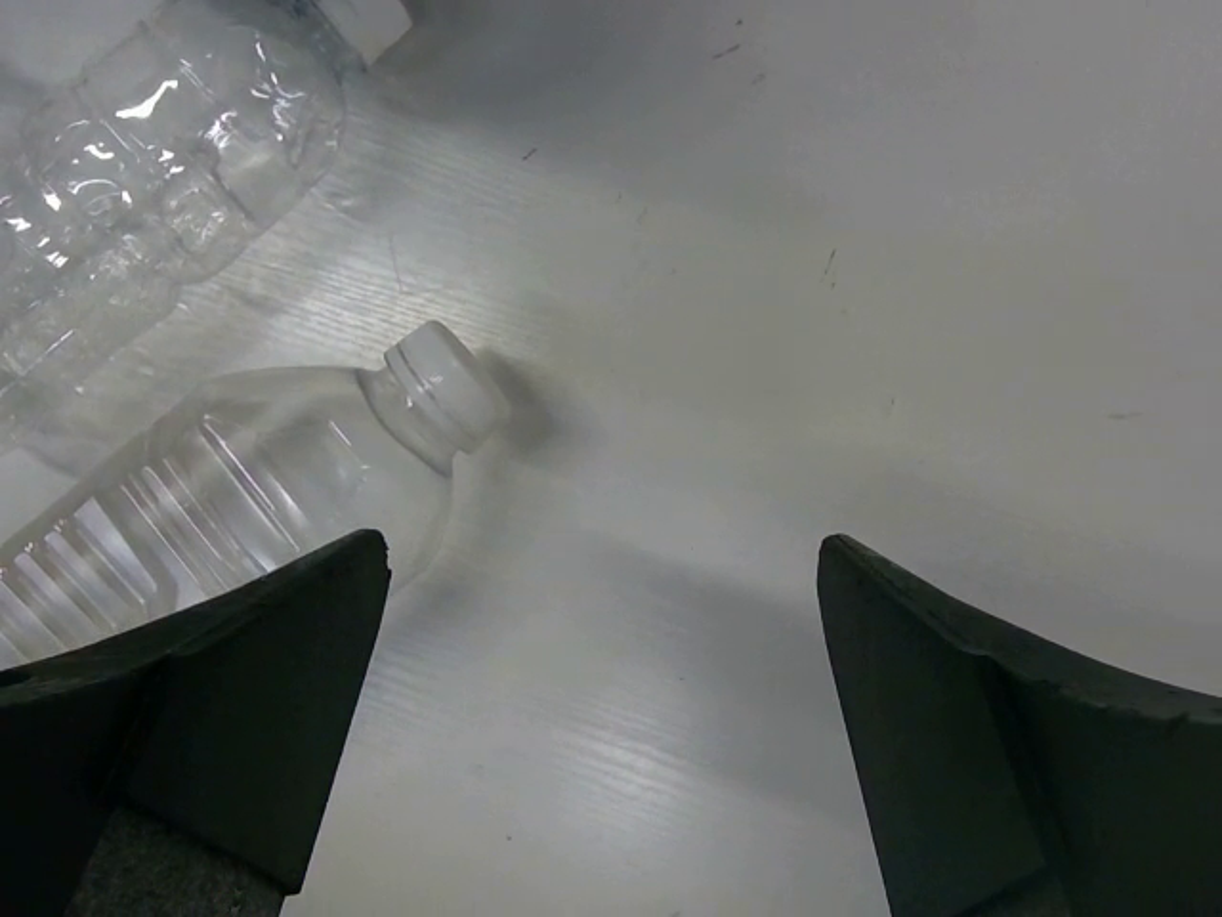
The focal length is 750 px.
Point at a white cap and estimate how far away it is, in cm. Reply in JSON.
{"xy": [451, 390], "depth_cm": 21.7}
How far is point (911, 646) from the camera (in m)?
0.099
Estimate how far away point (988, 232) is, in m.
0.270
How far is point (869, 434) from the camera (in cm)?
27.4
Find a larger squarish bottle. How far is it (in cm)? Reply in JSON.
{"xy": [273, 463], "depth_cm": 20.7}
